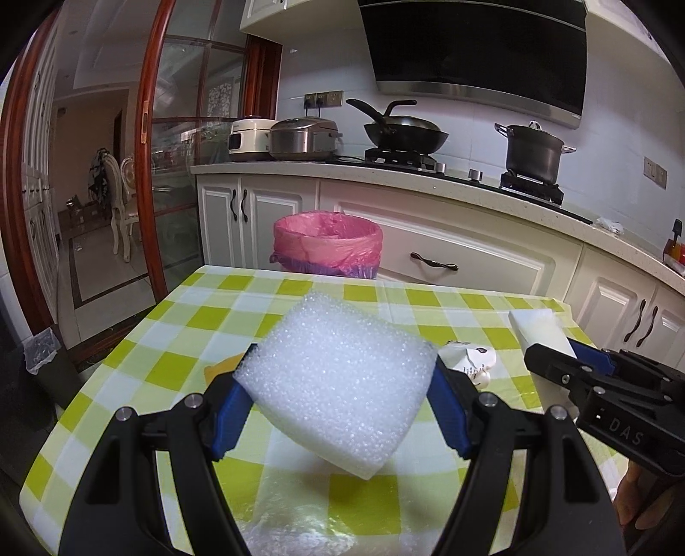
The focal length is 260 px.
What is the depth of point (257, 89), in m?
1.277
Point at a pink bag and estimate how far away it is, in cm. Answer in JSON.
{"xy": [317, 242], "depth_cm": 49.7}
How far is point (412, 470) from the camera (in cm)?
18.0
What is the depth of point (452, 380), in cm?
8.5
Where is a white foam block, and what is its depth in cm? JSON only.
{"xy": [343, 381], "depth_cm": 8.4}
